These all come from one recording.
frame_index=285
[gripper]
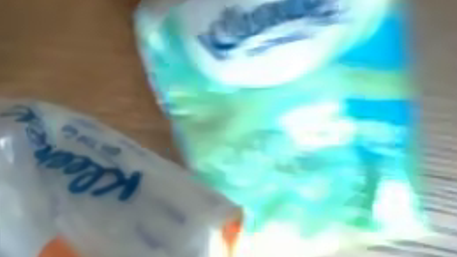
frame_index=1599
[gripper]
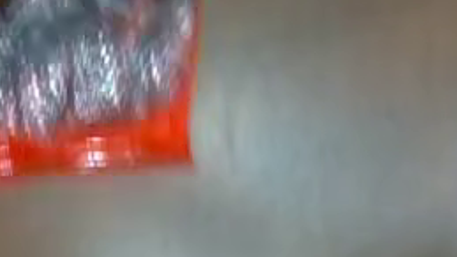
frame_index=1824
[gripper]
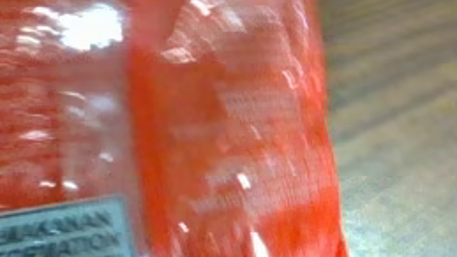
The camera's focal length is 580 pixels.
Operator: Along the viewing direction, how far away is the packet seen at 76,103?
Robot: Somewhere near 8.5 cm.
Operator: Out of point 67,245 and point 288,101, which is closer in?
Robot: Closer: point 67,245
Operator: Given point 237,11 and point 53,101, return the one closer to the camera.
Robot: Point 53,101 is nearer the lens.
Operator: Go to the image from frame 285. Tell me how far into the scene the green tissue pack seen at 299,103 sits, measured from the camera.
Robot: About 13.6 cm from the camera.
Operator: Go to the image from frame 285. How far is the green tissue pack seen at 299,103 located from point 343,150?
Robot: Somewhere around 1.7 cm.
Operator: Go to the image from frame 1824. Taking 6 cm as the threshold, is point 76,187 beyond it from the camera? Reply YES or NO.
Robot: YES
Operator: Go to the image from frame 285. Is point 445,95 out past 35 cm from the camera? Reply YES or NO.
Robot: NO
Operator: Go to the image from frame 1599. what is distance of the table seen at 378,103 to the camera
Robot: Depth: 31.2 cm.
